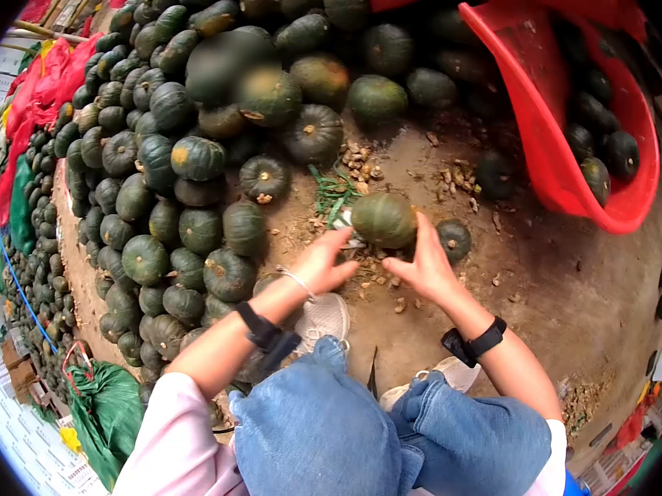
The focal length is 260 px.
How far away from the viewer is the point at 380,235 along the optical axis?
39.5 cm

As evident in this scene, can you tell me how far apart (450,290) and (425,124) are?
32.7 centimetres

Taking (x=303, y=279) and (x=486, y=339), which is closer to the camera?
(x=486, y=339)

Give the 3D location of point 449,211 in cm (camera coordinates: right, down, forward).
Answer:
(23.0, -7.0, 45.3)

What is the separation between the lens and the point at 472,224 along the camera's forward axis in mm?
445

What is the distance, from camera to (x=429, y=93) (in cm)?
34.7

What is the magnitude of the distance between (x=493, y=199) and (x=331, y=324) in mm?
404

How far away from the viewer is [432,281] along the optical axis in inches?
12.47

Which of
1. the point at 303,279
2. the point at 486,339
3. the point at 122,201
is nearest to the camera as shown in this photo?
the point at 486,339

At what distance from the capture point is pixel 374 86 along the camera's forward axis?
36.3cm

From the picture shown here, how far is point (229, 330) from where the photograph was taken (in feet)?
0.940

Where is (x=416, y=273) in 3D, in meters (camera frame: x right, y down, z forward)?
(0.118, 0.036, 0.339)

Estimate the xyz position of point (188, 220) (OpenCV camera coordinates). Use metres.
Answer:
(-0.291, -0.055, 0.461)

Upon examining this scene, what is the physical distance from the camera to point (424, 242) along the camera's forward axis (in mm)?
352

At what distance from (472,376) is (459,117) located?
0.554 meters

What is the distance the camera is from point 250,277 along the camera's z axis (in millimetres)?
480

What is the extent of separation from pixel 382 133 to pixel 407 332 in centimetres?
40.7

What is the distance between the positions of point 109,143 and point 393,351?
0.823m

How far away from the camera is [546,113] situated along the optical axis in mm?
193

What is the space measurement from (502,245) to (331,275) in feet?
1.195

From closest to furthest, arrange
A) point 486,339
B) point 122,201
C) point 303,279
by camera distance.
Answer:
point 486,339 → point 303,279 → point 122,201

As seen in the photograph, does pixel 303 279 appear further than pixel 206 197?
No
